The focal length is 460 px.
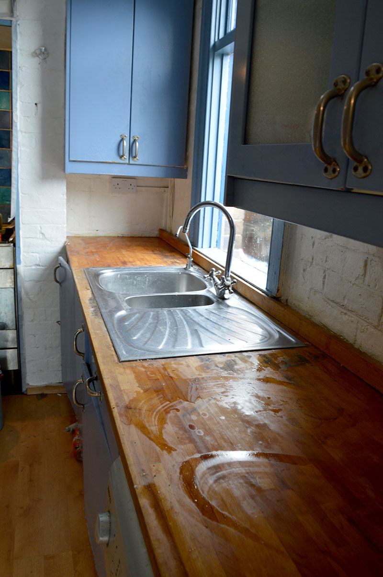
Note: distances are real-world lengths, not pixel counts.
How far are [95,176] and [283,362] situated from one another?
2070 millimetres

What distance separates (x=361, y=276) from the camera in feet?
4.00

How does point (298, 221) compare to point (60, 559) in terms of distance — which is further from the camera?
point (60, 559)

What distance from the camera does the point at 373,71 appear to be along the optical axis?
23.8 inches

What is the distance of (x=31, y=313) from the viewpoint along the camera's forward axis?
282 cm

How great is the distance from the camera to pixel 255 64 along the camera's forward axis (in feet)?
3.10

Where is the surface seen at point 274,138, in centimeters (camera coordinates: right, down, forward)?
(16, -28, 87)

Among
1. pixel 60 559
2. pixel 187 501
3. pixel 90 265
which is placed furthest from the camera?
pixel 90 265

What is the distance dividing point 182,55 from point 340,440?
2.29 metres

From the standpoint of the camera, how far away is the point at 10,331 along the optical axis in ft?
9.23

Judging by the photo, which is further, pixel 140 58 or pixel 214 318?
pixel 140 58

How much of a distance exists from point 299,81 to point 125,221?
232 cm

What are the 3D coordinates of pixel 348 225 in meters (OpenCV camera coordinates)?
(0.23, -0.09, 0.69)

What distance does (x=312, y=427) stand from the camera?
94cm

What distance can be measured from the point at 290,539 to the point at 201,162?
81.8 inches

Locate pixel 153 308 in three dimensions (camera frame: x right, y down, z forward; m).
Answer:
(-0.17, 0.09, 2.06)

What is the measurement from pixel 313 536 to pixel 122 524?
337 mm

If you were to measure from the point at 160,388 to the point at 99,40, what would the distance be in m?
2.04

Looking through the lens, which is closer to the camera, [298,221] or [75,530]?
[298,221]

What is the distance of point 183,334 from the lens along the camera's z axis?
4.69ft

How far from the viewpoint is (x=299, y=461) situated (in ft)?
2.72

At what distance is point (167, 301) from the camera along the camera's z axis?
2.04 meters

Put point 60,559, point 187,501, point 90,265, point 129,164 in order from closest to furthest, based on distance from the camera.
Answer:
1. point 187,501
2. point 60,559
3. point 90,265
4. point 129,164
